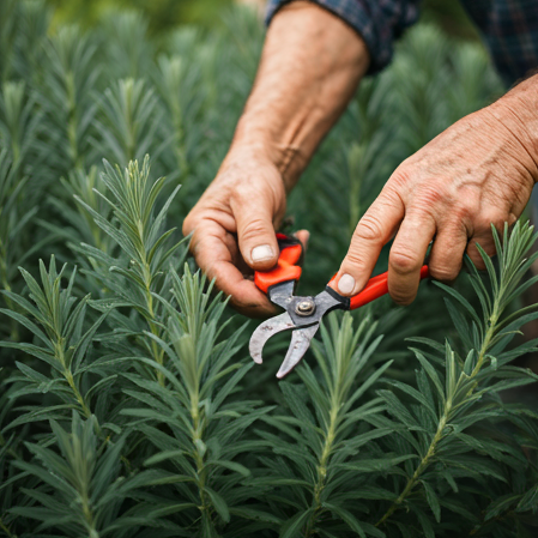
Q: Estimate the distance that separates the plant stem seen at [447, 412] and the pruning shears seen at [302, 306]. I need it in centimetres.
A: 14.6
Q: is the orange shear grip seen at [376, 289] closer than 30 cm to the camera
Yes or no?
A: no
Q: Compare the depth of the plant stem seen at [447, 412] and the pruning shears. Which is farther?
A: pruning shears
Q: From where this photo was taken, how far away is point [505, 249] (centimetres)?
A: 51.3
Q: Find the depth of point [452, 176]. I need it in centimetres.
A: 56.7
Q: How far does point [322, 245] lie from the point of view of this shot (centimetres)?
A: 83.5
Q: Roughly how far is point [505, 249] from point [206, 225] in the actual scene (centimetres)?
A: 26.6
